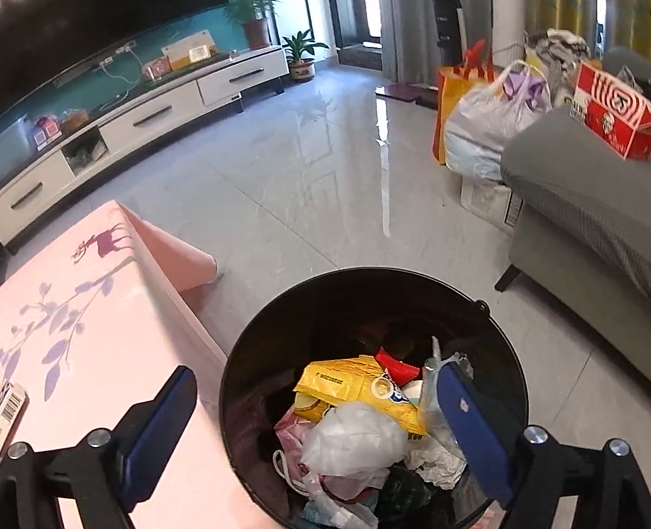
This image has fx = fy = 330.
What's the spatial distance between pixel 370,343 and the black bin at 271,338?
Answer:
Close to 0.12 m.
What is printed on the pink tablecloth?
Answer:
It has a purple bird and a branch with purple leaves.
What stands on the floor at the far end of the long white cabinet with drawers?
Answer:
A potted plant
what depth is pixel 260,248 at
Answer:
Its depth is about 0.96 m.
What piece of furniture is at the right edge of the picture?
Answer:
A grey sofa
